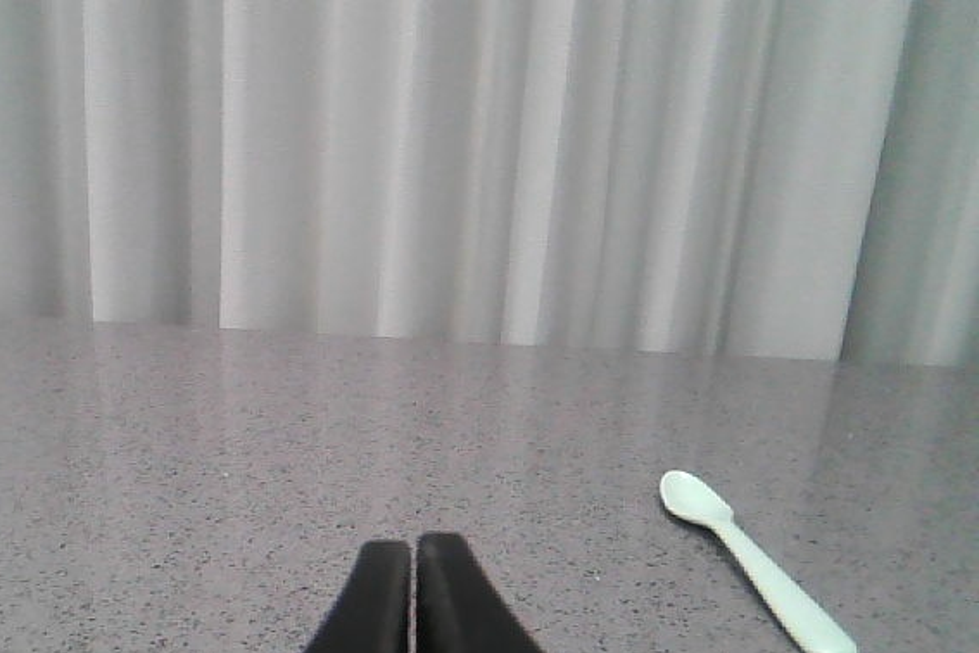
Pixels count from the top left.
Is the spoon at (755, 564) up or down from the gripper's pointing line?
down
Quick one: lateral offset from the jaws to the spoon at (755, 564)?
right by 0.163 meters
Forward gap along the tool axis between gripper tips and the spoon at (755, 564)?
0.234 meters
